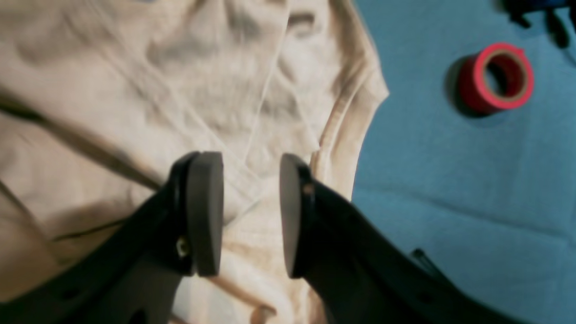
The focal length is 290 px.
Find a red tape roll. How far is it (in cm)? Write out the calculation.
Pixel: (501, 55)
Endpoints: (488, 46), (502, 110)
Span in pixels = sqrt((502 - 488)**2 + (110 - 46)**2) = 66 px
Physical span ~ 4.4 cm
Depth = focal length * physical span / span in pixels = 290 * 4.4 / 66 = 19.3 cm
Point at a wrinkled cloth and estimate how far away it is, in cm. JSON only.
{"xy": [72, 90], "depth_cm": 15.3}
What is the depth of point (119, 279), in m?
0.061
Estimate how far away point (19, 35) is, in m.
0.153
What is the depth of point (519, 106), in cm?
20.1
